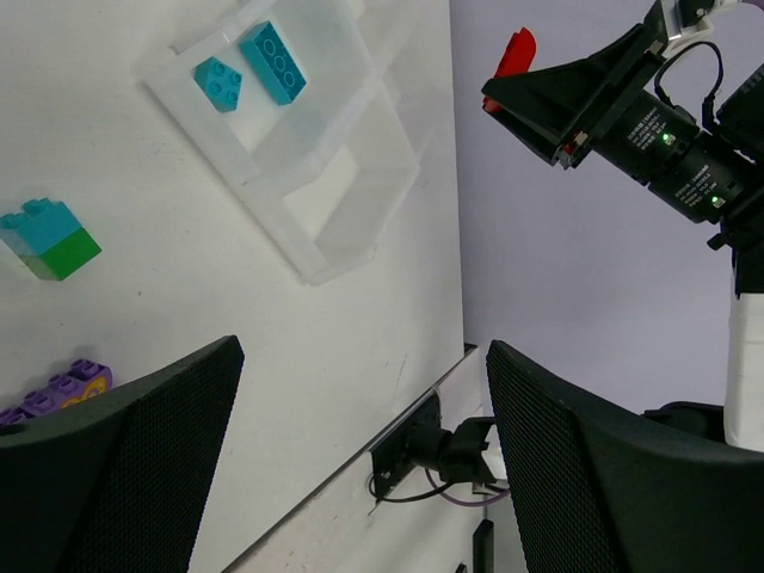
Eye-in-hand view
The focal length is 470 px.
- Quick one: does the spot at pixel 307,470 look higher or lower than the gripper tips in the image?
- Lower.
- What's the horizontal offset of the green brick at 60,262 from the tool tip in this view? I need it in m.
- 0.19 meters left.
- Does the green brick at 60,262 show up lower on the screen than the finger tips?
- No.
